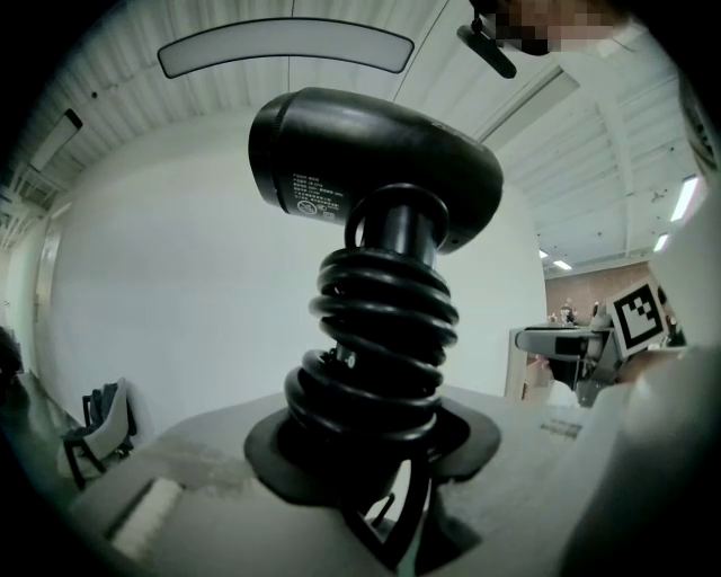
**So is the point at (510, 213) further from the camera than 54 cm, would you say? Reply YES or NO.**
YES

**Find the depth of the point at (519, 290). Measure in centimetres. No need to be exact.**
108 cm

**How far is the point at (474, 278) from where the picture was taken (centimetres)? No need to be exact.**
95 cm

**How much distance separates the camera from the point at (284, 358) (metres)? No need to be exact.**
0.63 m

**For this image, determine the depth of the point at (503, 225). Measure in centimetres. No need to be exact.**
111 cm

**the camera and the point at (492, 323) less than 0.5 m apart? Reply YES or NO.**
NO

